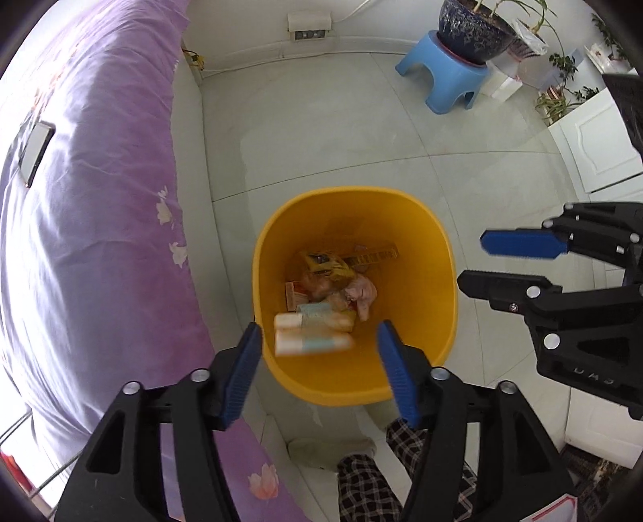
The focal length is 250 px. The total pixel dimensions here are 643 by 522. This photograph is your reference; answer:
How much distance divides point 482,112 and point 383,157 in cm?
59.4

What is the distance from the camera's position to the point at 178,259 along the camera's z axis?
0.225 metres

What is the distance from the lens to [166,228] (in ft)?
0.700

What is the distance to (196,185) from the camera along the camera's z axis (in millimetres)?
496

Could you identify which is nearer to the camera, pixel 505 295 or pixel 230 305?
pixel 505 295

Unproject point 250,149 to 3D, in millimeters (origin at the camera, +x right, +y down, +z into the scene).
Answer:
(-197, -321, 621)

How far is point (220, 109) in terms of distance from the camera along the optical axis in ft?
2.054

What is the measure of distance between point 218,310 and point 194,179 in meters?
0.299

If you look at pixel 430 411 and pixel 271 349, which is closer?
pixel 430 411

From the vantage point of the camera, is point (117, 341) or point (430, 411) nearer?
point (430, 411)

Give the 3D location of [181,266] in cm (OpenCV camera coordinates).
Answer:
(-14.4, 0.2, 22.8)

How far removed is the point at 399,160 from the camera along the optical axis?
654 millimetres

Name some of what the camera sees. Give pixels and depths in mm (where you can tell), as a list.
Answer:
- yellow bin [438, 257]: 260 mm
- pale wrapped packet [312, 345]
- purple bed [100, 200]

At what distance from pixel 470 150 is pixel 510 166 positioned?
21.9 centimetres

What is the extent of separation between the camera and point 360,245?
1.345 feet

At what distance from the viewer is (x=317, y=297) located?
41.8 centimetres

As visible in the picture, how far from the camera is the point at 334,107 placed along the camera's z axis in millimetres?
657

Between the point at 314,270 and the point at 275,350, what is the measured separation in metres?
0.179
